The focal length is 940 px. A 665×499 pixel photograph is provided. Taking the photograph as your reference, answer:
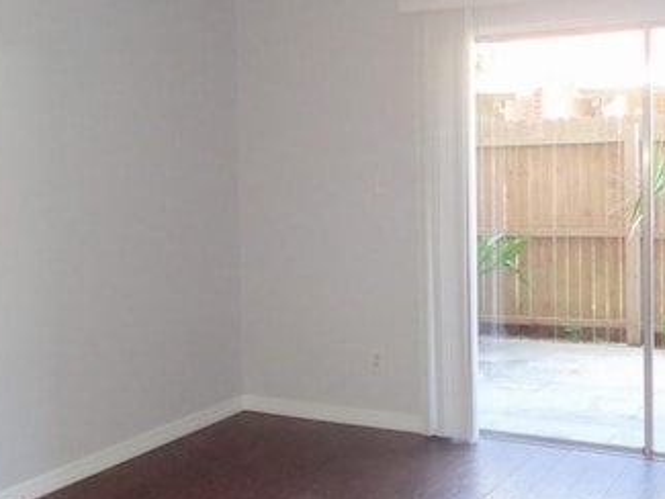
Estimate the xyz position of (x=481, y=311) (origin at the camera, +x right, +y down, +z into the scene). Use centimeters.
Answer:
(75, 31, 473)

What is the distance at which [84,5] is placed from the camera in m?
4.07

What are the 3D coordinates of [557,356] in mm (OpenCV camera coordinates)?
(1113, 529, 4688)

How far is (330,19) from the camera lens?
480 centimetres

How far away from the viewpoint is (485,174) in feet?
15.3

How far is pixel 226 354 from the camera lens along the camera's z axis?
16.7 feet

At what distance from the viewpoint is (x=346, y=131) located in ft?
15.8

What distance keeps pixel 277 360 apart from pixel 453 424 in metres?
1.05

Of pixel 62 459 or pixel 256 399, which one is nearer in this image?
pixel 62 459

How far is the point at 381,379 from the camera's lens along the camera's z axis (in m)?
4.85

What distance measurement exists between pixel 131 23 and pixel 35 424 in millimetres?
1843

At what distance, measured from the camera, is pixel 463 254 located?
4.53 m

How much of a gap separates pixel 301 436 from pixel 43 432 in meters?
1.30

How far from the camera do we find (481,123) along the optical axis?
182 inches

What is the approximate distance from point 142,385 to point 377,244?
1.35 metres

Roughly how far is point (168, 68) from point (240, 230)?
3.33ft

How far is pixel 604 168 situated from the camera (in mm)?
4387

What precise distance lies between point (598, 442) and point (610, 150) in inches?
53.8

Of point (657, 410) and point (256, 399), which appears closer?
point (657, 410)

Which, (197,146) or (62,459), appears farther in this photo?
(197,146)

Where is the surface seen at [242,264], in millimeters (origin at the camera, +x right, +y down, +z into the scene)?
(-494, 82, 5170)
